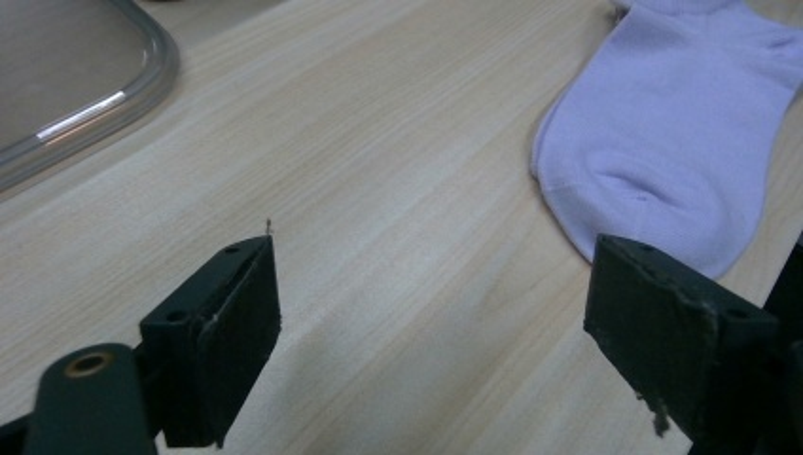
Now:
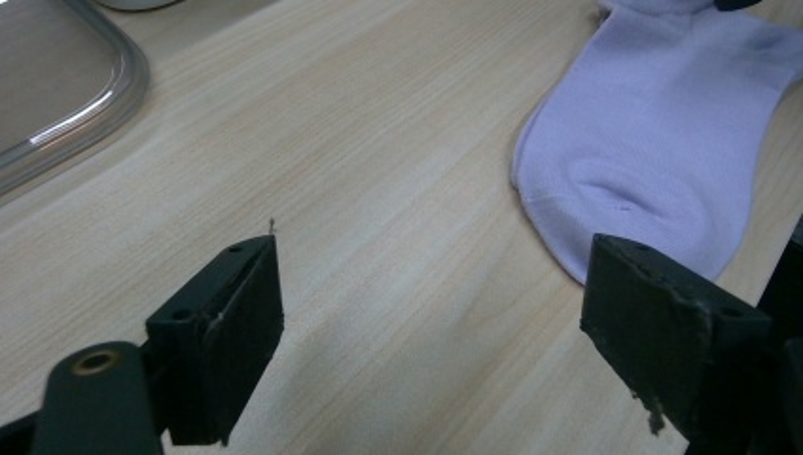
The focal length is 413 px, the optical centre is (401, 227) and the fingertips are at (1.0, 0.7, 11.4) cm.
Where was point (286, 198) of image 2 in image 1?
[313, 181]
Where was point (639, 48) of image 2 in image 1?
[655, 46]
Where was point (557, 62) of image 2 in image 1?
[575, 58]
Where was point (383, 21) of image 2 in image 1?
[405, 15]
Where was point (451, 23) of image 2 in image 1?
[472, 18]
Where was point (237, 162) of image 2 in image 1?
[265, 146]
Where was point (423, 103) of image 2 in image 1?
[445, 94]
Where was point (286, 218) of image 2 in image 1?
[312, 202]
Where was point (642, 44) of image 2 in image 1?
[659, 42]
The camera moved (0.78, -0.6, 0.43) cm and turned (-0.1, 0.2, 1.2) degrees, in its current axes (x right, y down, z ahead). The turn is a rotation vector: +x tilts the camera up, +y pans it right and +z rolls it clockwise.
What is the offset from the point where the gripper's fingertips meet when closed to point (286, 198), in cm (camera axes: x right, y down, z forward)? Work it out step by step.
Same point in image 1: (313, 181)
Lens distortion: small
With the camera's turn undone = (313, 181) rotated by (0.1, -0.2, -1.2) degrees = (311, 182)
Parallax in x = 311 - 286 = 25 px
Pixels from centre = 311 - 401 = -90 px
Depth = (focal length * move right - pixels from centre * move ahead) / parallax = (413 * 0.78 - (-90) * 0.43) / 25 = (322.14 - (-38.7)) / 25 = 360.84 / 25 = 14.4 cm
Right of the camera = (x - centre x) * depth / focal length = (286 - 401) * 14.4 / 413 = -4.0 cm
Down from the camera = (y - centre y) * depth / focal length = (198 - 227) * 14.4 / 413 = -1.0 cm
From the fingertips = (right, down, depth) - fingertips = (-4.0, -1.0, 14.4) - (1.0, 0.7, 11.4) = (-5.0, -1.7, 3.0) cm
Between the fingers? no
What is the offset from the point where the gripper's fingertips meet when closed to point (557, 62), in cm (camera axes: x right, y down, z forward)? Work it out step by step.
Same point in image 1: (575, 58)
Lens distortion: small
With the camera's turn undone = (575, 58) rotated by (0.1, -0.2, -1.2) degrees = (570, 54)
Parallax in x = 570 - 557 = 13 px
Pixels from centre = 570 - 401 = 169 px
Depth = (focal length * move right - pixels from centre * move ahead) / parallax = (413 * 0.78 - 169 * 0.43) / 13 = (322.14 - 72.67) / 13 = 249.47 / 13 = 19.2 cm
Right of the camera = (x - centre x) * depth / focal length = (557 - 401) * 19.2 / 413 = 7.3 cm
Down from the camera = (y - centre y) * depth / focal length = (62 - 227) * 19.2 / 413 = -7.7 cm
From the fingertips = (right, down, depth) - fingertips = (7.3, -7.7, 19.2) - (1.0, 0.7, 11.4) = (6.3, -8.4, 7.8) cm
Between the fingers? no
